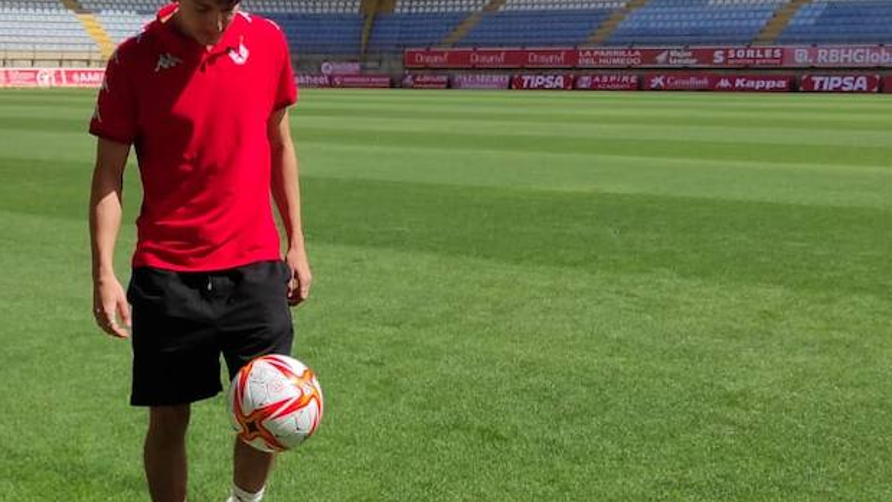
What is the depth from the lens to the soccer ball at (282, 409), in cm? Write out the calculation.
Opposite edges: (277, 354), (277, 451)
Actual span parallel to the image plane ≈ 29.2 cm
Apparent span = 451 − 354 = 97 px
Focal length ≈ 1270 px
Distance from the camera = focal length × actual span ÷ apparent span = 1270 × 29.2 ÷ 97 = 382.3 cm
